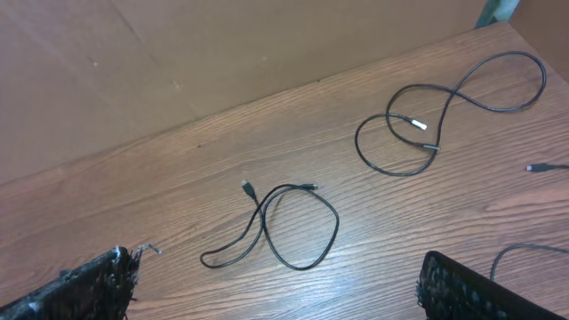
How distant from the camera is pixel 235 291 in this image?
1.657ft

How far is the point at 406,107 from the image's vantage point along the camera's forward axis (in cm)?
59.3

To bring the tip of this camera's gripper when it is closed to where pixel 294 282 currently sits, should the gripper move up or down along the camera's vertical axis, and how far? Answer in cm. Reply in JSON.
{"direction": "down", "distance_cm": 17.6}

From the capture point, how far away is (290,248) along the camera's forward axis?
20.37 inches

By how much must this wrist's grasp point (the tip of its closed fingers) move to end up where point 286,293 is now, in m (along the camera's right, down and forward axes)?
(0.009, 0.193, 0.390)

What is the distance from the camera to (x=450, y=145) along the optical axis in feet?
1.762

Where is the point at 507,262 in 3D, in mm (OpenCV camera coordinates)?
(344, 159, 436)

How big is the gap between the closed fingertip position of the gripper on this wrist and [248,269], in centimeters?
45.7

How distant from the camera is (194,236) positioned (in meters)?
0.568

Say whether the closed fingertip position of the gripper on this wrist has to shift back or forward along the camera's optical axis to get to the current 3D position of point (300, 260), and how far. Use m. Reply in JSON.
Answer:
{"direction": "forward", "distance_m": 0.409}

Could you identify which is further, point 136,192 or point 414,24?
point 136,192

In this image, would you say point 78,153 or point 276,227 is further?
point 78,153

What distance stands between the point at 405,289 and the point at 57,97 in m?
0.725

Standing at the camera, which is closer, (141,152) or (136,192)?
(136,192)

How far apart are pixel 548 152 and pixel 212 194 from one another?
62.2cm

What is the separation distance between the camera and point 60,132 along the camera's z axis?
0.641 meters

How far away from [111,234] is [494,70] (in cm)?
87.1

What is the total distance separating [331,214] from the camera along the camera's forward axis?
20.79 inches

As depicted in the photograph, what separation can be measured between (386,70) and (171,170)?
0.534m

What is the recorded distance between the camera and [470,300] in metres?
0.070

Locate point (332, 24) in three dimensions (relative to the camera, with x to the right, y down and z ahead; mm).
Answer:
(98, -261, 558)

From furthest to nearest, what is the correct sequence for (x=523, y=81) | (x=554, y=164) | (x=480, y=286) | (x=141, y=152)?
(x=141, y=152)
(x=523, y=81)
(x=554, y=164)
(x=480, y=286)

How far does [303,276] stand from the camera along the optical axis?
1.611 ft

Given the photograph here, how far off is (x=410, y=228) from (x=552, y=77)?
416mm

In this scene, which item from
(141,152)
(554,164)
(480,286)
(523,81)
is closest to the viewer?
(480,286)

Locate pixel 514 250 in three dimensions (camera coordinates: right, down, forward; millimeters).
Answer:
(359, 141, 441)

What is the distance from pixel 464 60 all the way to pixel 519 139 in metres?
0.206
